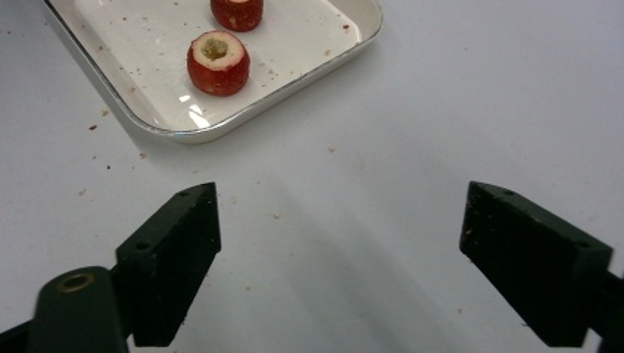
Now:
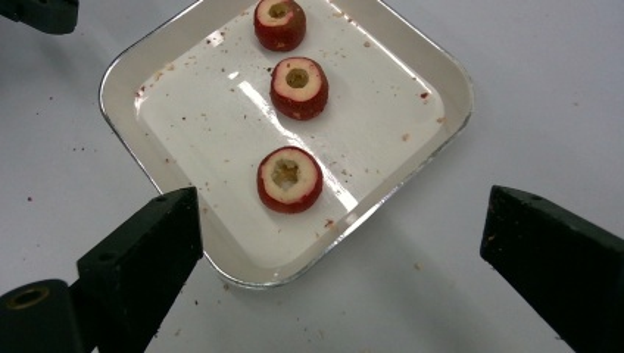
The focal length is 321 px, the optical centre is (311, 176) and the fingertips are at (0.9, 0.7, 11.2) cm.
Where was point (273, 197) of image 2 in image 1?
[200, 63]
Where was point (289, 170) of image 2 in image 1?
[218, 52]
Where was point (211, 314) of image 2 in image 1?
[123, 177]
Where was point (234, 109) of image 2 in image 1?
[176, 17]
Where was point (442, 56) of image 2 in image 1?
out of view
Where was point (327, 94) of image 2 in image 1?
[262, 8]
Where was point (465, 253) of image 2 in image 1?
[373, 143]
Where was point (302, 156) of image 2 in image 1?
[231, 38]
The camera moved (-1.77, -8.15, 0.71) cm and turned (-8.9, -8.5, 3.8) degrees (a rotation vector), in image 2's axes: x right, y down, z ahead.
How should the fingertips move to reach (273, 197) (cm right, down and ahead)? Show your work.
In image 1: (200, 63)
Lens distortion: small
Corrected for the turn = (200, 63) rotated by (8.9, 8.5, -3.8) degrees = (237, 16)
Parallax in y = 16 - 197 = -181 px
Pixels from centre = 16 - 176 = -160 px
Depth = (focal length * move down - pixels from centre * move ahead) / parallax = (321 * (-8.15) - (-160) * 0.71) / (-181) = (-2616.15 - (-113.6)) / (-181) = -2502.55 / (-181) = 13.8 cm
Right of the camera = (x - centre x) * depth / focal length = (273 - 311) * 13.8 / 321 = -1.6 cm
Down from the camera = (y - centre y) * depth / focal length = (197 - 176) * 13.8 / 321 = 0.9 cm
From the fingertips = (right, down, depth) - fingertips = (-1.6, 0.9, 13.8) - (0.9, 0.7, 11.2) = (-2.5, 0.2, 2.6) cm
If I closed now, would that point be between the fingertips? no
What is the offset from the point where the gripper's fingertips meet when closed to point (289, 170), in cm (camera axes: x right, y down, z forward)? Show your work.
In image 1: (218, 52)
Lens distortion: small
Corrected for the turn = (218, 52) rotated by (8.9, 8.5, -3.8) degrees = (253, 1)
Parallax in y = 1 - 170 = -169 px
Pixels from centre = 1 - 176 = -175 px
Depth = (focal length * move down - pixels from centre * move ahead) / parallax = (321 * (-8.15) - (-175) * 0.71) / (-169) = (-2616.15 - (-124.25)) / (-169) = -2491.9 / (-169) = 14.7 cm
Right of the camera = (x - centre x) * depth / focal length = (289 - 311) * 14.7 / 321 = -1.0 cm
Down from the camera = (y - centre y) * depth / focal length = (170 - 176) * 14.7 / 321 = -0.3 cm
From the fingertips = (right, down, depth) - fingertips = (-1.0, -0.3, 14.7) - (0.9, 0.7, 11.2) = (-1.9, -1.0, 3.5) cm
If I closed now, would that point be between the fingertips? no
